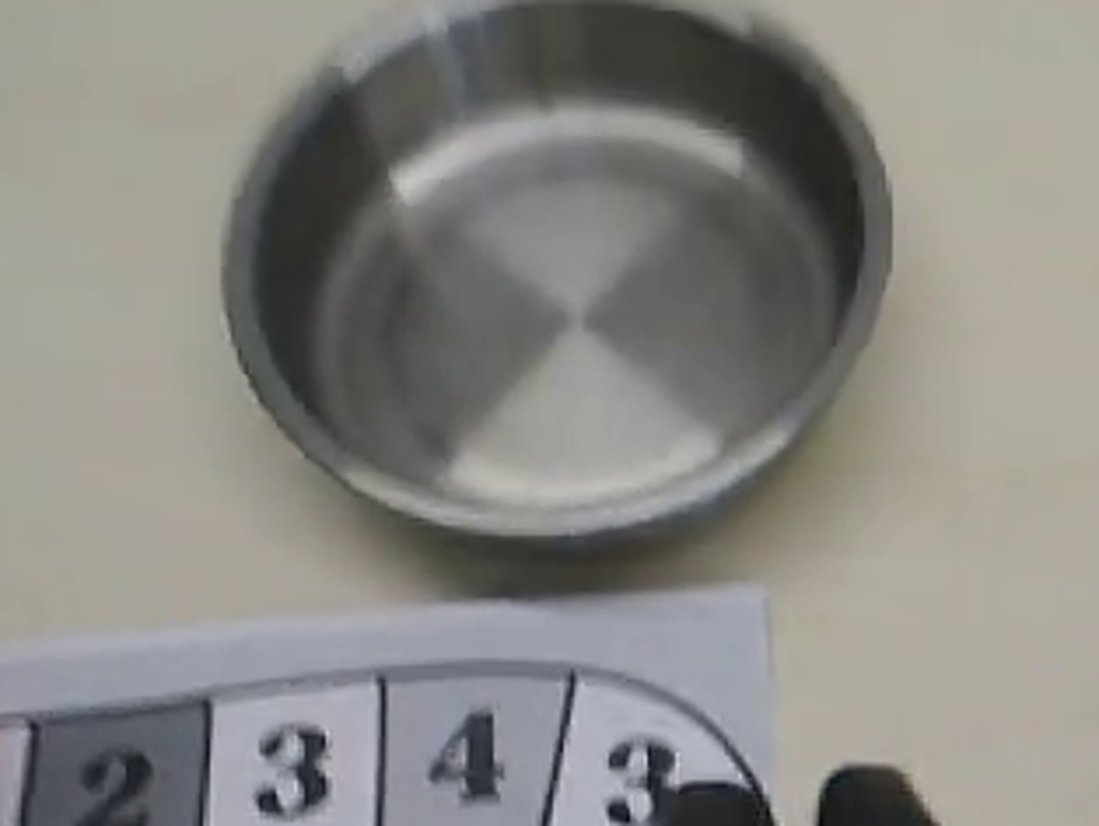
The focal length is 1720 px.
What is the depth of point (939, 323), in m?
0.500
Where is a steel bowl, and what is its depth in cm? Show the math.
Pixel: (274, 260)
Edge pixels: (225, 266), (887, 266)
Apparent size = 887 - 225 = 662 px
Actual size ≈ 17.6 cm
Depth = focal length · actual size / apparent size = 1720 · 17.6 / 662 = 45.7 cm
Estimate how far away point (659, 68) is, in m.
0.511
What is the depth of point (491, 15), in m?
0.504
